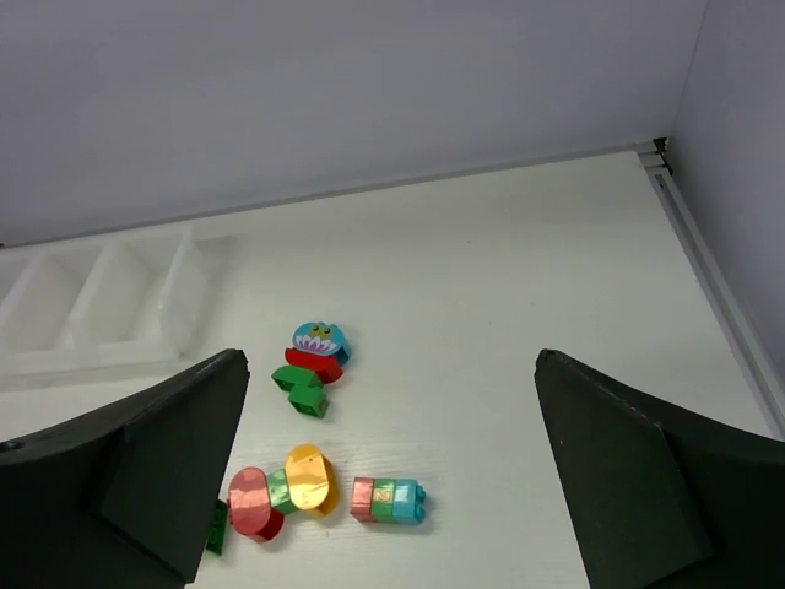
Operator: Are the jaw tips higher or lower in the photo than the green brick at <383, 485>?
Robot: higher
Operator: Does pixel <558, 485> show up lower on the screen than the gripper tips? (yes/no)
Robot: yes
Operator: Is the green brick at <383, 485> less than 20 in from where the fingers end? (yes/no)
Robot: yes
